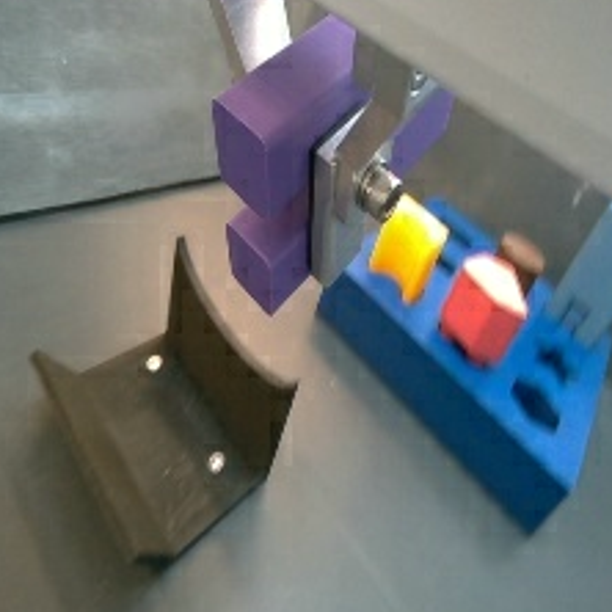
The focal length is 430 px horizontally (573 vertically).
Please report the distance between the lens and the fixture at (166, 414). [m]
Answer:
0.292 meters
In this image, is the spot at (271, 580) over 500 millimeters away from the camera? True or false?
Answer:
False
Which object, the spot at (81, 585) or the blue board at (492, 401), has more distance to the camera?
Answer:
The blue board at (492, 401)
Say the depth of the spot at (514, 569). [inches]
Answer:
12.6 inches
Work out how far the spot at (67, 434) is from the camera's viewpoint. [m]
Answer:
0.230 meters
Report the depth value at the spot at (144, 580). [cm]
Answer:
23.3 centimeters
